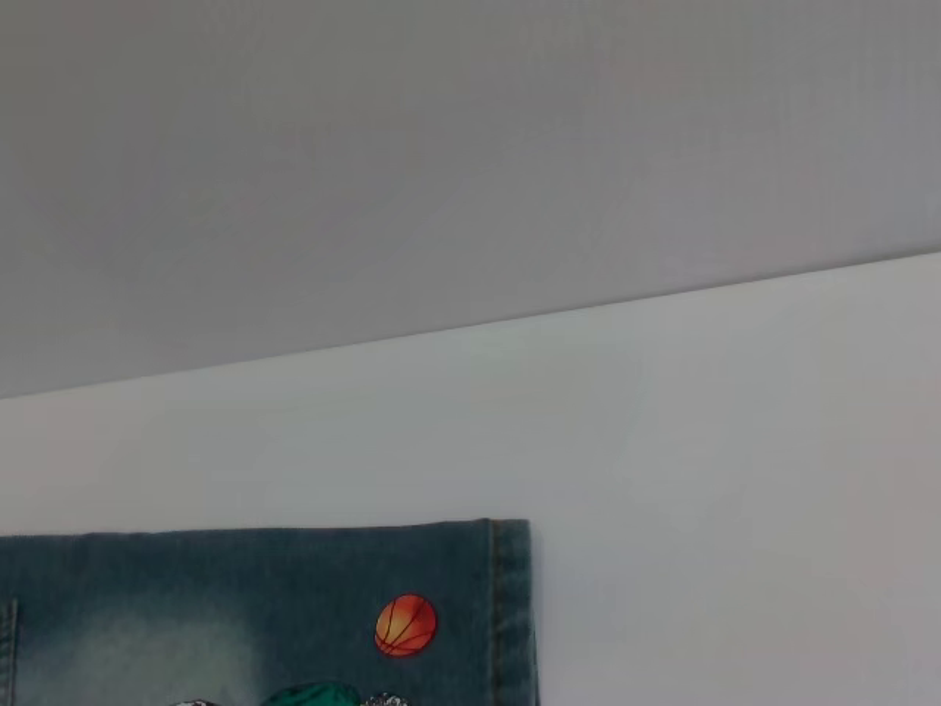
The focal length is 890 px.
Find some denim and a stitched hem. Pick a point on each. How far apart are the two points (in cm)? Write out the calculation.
Denim: pixel (233, 617), depth ≈ 41.3 cm
Stitched hem: pixel (515, 565), depth ≈ 39.1 cm
Offset across the image ≈ 13.2 cm
Depth offset = 41.3 - 39.1 = 2.2 cm
Total distance = √(offset across the image² + depth offset²) = √(13.2² + 2.2²) = 13.4 cm
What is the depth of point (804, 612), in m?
0.345
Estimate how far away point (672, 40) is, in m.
0.380
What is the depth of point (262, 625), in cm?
40.5
